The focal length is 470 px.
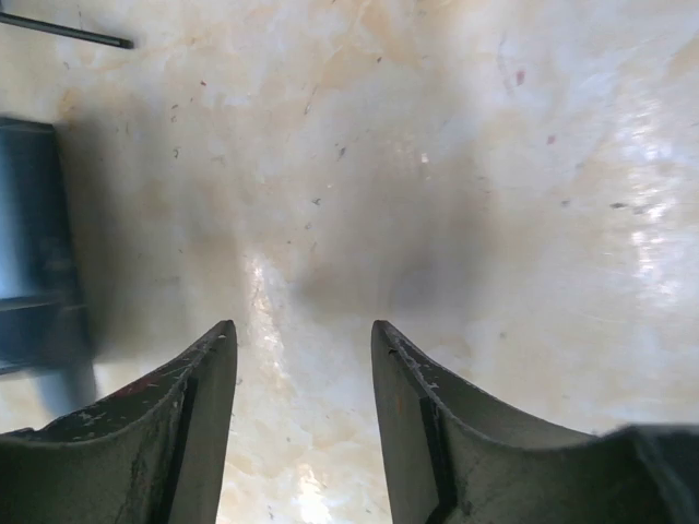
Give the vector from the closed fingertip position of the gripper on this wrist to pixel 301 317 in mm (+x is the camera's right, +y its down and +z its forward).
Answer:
(-3, -2, 19)

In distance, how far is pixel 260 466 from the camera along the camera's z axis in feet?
0.622

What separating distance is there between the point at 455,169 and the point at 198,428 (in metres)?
0.099

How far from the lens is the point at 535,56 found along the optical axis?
0.420 ft

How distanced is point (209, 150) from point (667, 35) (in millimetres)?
133

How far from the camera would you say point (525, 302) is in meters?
0.145

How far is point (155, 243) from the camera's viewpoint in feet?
0.579

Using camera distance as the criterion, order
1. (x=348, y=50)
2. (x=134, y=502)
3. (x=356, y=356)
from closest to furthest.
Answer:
(x=134, y=502) → (x=348, y=50) → (x=356, y=356)

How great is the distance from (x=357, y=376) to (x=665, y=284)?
96 millimetres

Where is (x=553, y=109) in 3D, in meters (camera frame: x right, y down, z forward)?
(0.054, -0.041, 0.130)

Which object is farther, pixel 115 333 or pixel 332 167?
pixel 115 333

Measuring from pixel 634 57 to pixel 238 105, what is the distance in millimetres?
112

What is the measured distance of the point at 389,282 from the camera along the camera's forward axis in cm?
15.5

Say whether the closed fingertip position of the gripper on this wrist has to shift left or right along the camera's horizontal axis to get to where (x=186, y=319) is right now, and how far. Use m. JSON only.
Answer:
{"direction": "left", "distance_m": 0.050}

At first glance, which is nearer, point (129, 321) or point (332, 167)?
point (332, 167)

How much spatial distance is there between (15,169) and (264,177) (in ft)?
0.312

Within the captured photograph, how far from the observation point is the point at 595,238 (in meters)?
0.135

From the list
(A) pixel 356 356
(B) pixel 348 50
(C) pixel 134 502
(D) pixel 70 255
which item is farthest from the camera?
(D) pixel 70 255

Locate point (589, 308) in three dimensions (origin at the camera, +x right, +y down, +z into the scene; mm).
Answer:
(69, 13, 140)

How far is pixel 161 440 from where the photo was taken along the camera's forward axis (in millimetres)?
69

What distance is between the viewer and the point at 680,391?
0.457 feet

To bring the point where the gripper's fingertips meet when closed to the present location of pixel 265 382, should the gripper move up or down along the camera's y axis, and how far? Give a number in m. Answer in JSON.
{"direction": "down", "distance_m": 0.025}

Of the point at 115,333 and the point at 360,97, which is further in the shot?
the point at 115,333

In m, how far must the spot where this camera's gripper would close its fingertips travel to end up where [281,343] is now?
0.028

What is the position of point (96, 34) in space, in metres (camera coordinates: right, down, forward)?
(-0.088, -0.080, 0.158)

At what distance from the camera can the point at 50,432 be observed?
0.204 feet

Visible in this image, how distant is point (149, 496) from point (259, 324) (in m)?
0.110
